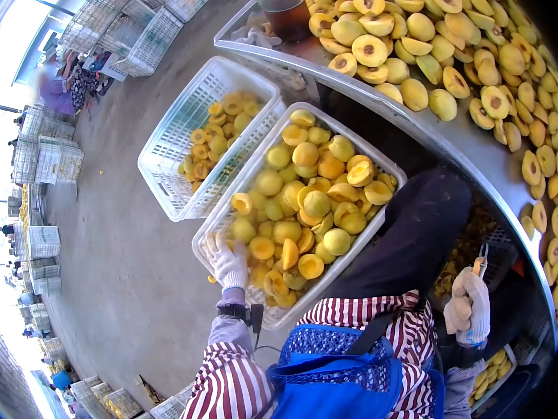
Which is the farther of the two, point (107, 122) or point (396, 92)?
point (107, 122)

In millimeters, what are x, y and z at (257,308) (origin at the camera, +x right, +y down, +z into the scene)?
(-45, 221, 443)

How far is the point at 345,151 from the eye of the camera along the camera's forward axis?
0.49 m

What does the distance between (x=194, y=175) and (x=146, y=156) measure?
0.720 feet

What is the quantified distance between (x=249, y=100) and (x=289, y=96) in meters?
0.17

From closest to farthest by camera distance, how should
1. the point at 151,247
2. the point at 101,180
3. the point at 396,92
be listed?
the point at 396,92, the point at 151,247, the point at 101,180

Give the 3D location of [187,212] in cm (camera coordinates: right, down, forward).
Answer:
(-28.5, 1.1, 62.8)

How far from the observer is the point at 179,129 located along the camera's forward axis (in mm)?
751

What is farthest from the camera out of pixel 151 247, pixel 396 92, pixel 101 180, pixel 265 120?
pixel 101 180

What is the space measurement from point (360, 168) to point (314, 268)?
10.53 inches

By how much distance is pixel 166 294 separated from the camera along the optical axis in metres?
0.95

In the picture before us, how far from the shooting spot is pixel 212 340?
348mm

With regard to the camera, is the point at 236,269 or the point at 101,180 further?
the point at 101,180

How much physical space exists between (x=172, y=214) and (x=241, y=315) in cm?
40.6

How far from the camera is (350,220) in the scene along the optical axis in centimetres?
49.2

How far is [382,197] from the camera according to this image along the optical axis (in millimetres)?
453

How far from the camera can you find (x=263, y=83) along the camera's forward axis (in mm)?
561

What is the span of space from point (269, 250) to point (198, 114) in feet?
2.01

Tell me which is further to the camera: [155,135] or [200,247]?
[155,135]

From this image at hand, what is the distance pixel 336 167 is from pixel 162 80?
52.15 inches

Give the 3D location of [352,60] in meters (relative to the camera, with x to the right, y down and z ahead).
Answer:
(0.145, -0.275, 0.315)

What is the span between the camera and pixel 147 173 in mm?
697

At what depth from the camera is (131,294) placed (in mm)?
1059
